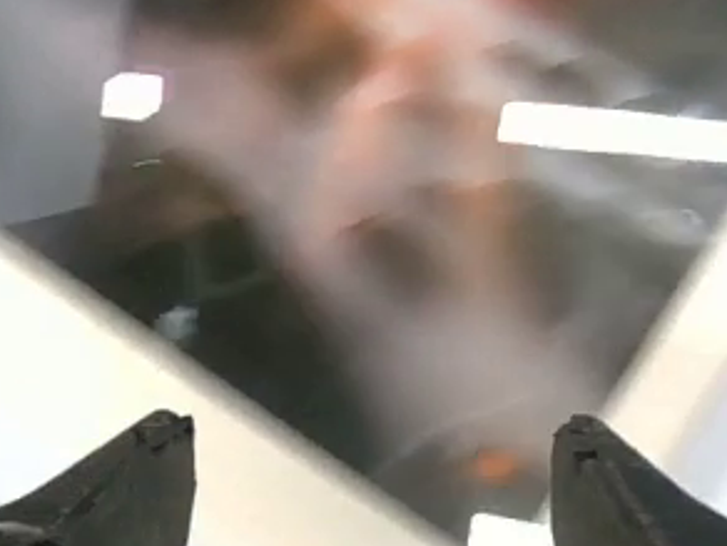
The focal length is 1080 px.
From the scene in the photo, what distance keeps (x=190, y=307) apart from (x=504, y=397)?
0.106 m

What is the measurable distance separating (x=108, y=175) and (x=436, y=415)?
0.133m

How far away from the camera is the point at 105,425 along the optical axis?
1.177 feet

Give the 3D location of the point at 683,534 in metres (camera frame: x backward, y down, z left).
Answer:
(-0.096, 0.024, -0.029)

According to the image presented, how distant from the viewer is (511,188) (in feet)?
1.071

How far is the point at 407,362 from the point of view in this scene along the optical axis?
33.5 centimetres

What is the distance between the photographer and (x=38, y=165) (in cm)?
36.6

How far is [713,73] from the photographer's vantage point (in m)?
0.310

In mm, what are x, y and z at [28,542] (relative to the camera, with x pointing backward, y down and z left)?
(-96, 24, 29)

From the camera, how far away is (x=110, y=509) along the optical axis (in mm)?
109

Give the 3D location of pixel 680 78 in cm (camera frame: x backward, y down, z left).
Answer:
(-31.3, -5.7, -9.3)

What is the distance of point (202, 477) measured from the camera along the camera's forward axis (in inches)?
13.87

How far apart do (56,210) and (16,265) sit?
0.023m

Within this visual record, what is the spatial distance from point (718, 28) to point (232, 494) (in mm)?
207

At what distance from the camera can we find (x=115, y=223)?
360 millimetres

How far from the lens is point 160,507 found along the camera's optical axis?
0.132 m
